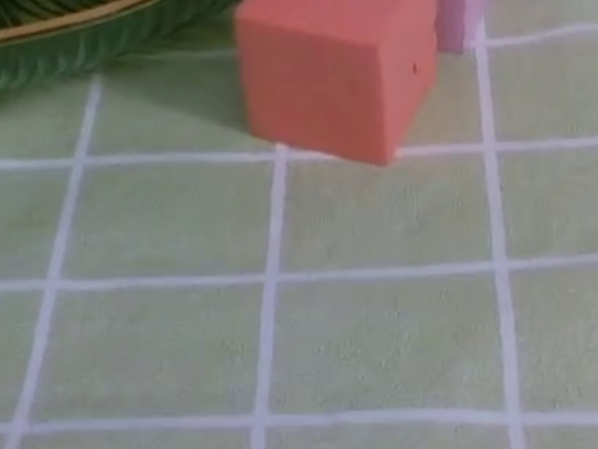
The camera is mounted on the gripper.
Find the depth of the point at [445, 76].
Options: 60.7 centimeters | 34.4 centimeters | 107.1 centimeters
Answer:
34.4 centimeters
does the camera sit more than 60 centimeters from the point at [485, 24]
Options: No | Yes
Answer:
No
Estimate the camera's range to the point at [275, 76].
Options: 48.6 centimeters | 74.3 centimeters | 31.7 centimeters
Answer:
31.7 centimeters
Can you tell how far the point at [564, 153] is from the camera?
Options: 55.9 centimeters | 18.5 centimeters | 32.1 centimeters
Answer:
32.1 centimeters
